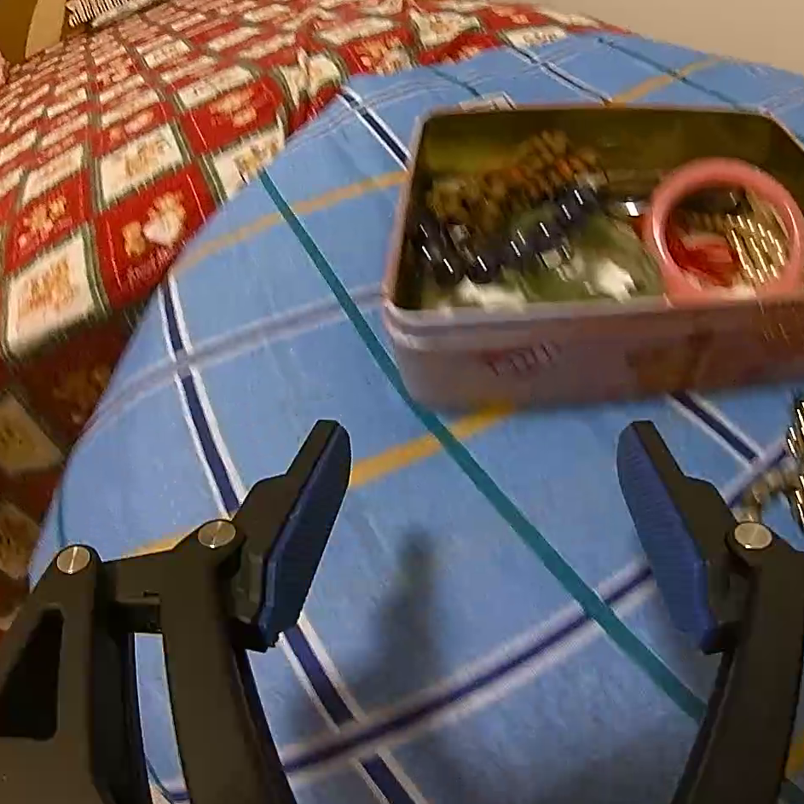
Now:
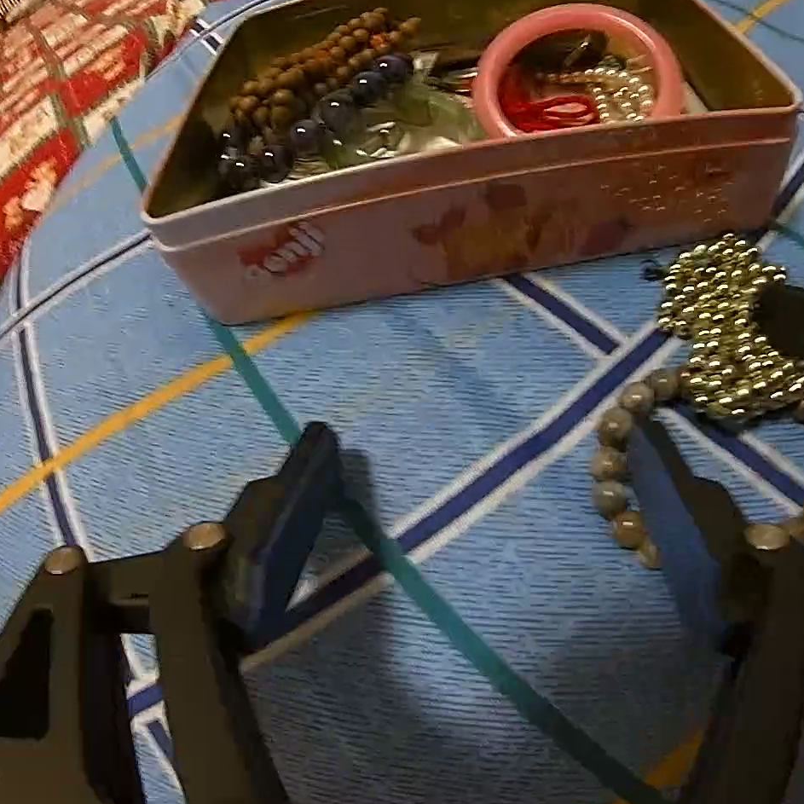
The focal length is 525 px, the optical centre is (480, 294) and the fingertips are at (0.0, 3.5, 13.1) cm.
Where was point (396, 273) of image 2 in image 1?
[600, 385]
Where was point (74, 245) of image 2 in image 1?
[240, 298]
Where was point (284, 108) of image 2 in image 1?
[493, 221]
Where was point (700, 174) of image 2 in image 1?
out of view
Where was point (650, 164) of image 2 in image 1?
[793, 321]
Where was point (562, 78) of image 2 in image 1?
[705, 221]
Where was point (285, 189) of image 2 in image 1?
[530, 308]
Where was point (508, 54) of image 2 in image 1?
[672, 201]
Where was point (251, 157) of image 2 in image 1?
[457, 257]
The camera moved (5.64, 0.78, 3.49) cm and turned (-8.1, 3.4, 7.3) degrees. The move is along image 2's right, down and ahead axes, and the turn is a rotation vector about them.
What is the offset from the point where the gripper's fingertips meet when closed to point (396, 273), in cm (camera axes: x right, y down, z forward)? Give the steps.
Same point in image 1: (600, 385)
Lens distortion: small
Corrected for the turn = (600, 385) rotated by (8.1, -3.4, -7.3) degrees = (572, 296)
Parallax in x = 572 - 396 = 176 px
Pixels from centre = 572 - 480 = 92 px
Depth = (focal length · move right - pixels from centre · move ahead) / parallax = (525 · 5.64 - 92 · 3.49) / 176 = (2961 - 321.08) / 176 = 2639.92 / 176 = 15.0 cm
Right of the camera = (x - centre x) · depth / focal length = (396 - 480) · 15.0 / 525 = -2.4 cm
Down from the camera = (y - centre y) · depth / focal length = (273 - 294) · 15.0 / 525 = -0.6 cm
From the fingertips = (right, down, depth) - fingertips = (-2.4, -0.6, 15.0) - (0.0, 3.5, 13.1) = (-2.4, -4.1, 1.9) cm
Between the fingers? no
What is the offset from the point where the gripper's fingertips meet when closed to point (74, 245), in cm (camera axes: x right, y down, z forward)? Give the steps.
Same point in image 1: (240, 298)
Lens distortion: too large to triangulate
Depth ≈ 18.1 cm
Right of the camera ≈ -18.0 cm
Down from the camera ≈ -2.2 cm
From the fingertips = (right, down, depth) - fingertips = (-18.0, -2.2, 18.1) - (0.0, 3.5, 13.1) = (-18.0, -5.7, 5.0) cm
Between the fingers? no
